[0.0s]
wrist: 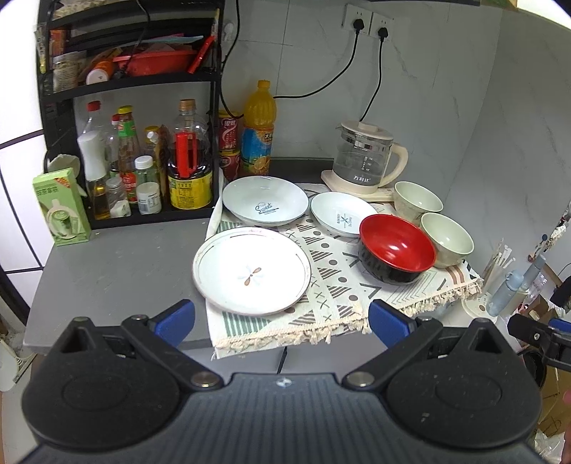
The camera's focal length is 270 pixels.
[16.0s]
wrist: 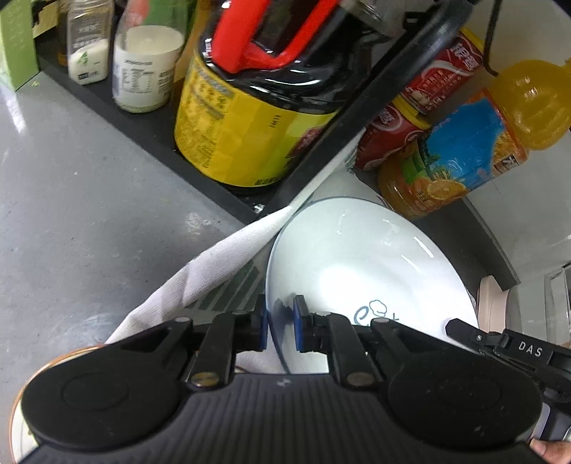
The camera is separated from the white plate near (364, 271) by 20.7 cm.
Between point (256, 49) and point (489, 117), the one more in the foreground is point (256, 49).
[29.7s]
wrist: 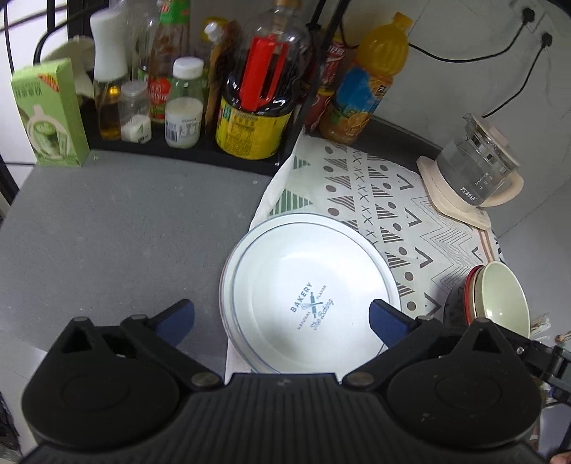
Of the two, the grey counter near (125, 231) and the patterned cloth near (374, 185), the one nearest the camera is the grey counter.
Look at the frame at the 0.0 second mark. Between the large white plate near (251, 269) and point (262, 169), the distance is 31.7 cm.
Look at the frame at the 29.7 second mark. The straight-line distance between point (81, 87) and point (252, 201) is 31.6 cm.
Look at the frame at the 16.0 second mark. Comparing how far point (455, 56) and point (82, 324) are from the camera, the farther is point (455, 56).
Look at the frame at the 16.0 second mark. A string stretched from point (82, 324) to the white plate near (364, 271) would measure 21.0 cm.
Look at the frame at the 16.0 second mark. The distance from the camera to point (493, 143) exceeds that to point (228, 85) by 5.1 cm.
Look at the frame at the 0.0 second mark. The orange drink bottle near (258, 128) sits 60.1 cm from the camera.
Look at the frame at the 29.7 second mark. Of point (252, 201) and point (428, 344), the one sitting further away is point (252, 201).
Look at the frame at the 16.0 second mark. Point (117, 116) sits 16.5 cm from the camera.
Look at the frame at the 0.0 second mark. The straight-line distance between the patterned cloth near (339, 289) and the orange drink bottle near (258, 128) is 41.2 cm.
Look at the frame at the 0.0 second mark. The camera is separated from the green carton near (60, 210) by 39.0 cm.
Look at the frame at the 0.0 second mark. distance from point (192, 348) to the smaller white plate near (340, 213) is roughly 45.9 cm
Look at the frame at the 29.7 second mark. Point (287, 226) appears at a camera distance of 28.8 cm.
